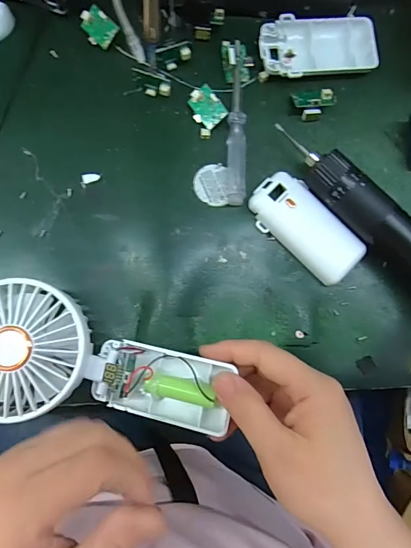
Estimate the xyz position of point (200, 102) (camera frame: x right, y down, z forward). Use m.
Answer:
(-0.004, -0.136, 0.301)

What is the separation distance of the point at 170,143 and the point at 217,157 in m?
0.039

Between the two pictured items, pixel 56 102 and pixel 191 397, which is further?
pixel 56 102

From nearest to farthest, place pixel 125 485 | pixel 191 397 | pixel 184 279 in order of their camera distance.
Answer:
pixel 125 485 → pixel 191 397 → pixel 184 279

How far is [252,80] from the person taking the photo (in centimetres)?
31.6

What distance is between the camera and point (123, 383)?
245mm

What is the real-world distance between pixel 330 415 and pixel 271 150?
206mm

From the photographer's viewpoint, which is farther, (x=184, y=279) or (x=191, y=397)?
(x=184, y=279)

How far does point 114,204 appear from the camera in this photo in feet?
0.977

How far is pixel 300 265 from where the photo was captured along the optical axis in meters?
0.297

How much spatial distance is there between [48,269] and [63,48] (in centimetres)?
18.4

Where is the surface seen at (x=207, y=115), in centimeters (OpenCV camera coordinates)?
(0.2, -12.6, 30.3)

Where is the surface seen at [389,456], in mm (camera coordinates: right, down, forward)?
(290, 288, 600)

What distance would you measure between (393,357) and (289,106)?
21.7 centimetres

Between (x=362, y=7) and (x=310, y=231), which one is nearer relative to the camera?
(x=310, y=231)

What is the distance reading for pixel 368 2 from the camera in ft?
1.082

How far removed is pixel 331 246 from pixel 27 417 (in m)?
0.237

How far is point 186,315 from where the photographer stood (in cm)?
28.6

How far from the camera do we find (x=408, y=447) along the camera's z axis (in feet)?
1.797

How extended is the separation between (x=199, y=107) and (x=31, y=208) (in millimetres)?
153

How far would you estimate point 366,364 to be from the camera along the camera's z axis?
0.954 feet

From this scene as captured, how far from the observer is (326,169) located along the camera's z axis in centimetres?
28.1

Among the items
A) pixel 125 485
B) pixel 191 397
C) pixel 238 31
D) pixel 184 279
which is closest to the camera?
pixel 125 485
